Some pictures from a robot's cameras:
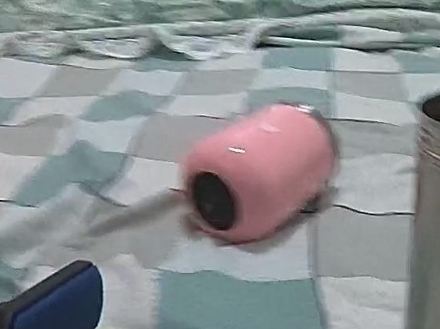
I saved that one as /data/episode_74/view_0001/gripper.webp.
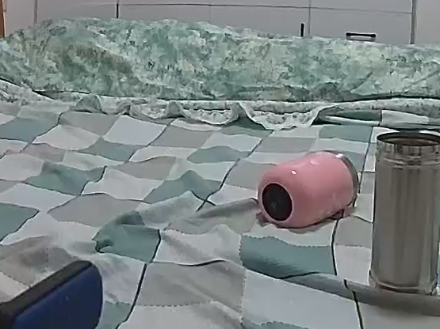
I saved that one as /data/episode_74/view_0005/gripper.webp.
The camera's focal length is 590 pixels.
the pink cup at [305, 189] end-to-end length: 0.12 m
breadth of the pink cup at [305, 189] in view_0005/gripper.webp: 0.08 m
